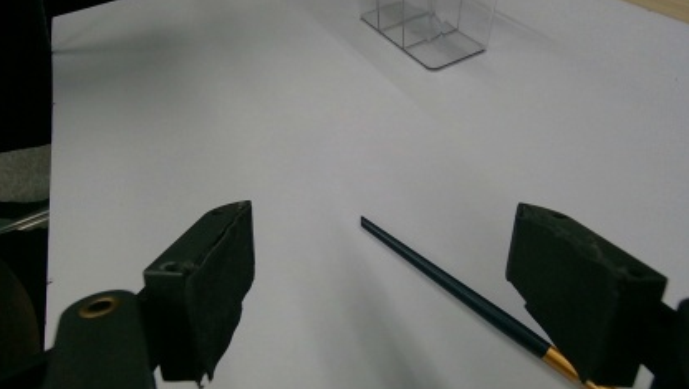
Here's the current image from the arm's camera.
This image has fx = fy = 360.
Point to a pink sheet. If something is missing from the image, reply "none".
none
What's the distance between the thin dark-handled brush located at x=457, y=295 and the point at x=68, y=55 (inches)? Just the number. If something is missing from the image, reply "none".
18
